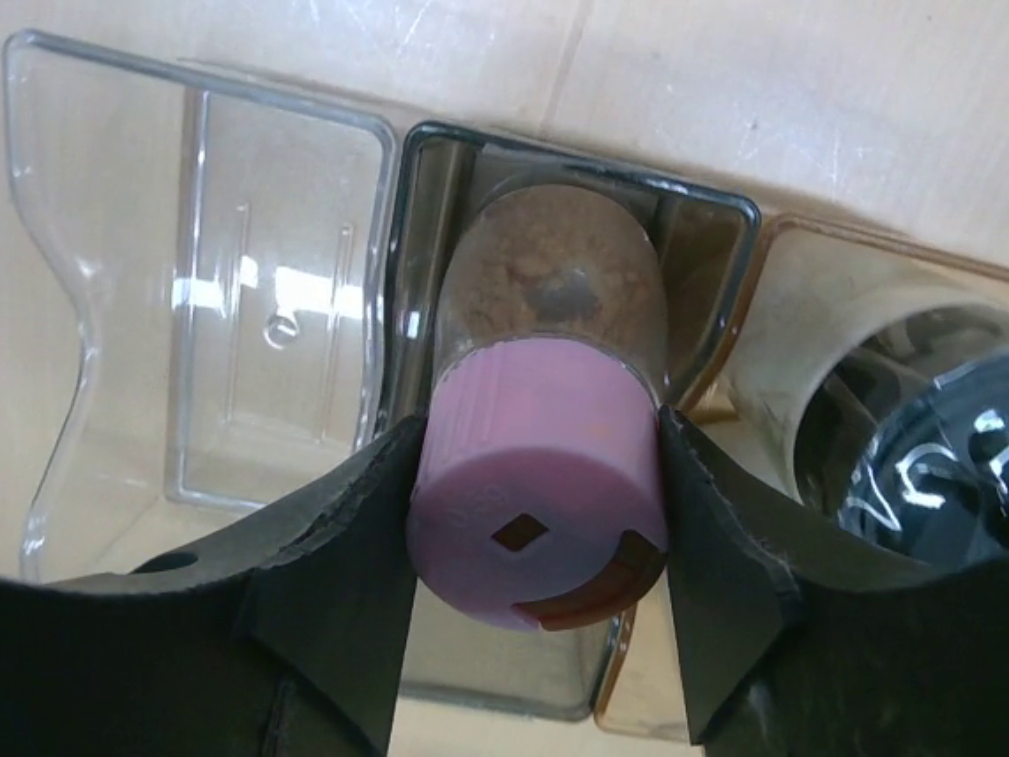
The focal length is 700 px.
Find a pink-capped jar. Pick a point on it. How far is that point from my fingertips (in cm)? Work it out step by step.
Where the fingertips would meet: pixel (544, 428), depth ~ 14.9 cm
Pink-capped jar: pixel (536, 517), depth ~ 11.8 cm
Forward = object depth - fingertip depth = 11.8 - 14.9 = -3.1 cm
Right of the fingertips ~ 0.0 cm
Down from the fingertips ~ 1.1 cm
Straight-line distance = sqrt(forward**2 + right**2 + down**2) = sqrt((-3.1)**2 + 0.0**2 + 1.1**2) = 3.3 cm
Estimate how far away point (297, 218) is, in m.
0.21
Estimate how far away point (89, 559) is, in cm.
25.6
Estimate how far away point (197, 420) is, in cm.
23.8
